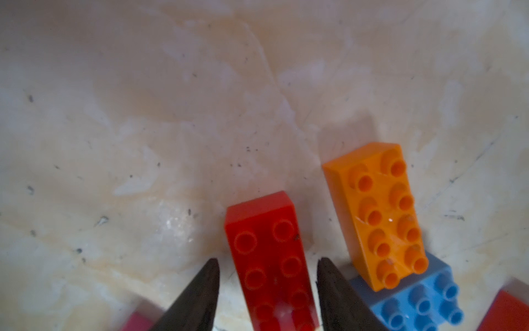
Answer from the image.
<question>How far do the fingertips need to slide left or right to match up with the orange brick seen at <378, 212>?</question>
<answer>0.051 m right</answer>
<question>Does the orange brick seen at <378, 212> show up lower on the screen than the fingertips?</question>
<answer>No</answer>
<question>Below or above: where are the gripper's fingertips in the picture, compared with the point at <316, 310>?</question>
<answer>Above</answer>
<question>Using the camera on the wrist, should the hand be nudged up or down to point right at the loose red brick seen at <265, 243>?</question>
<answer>Up</answer>
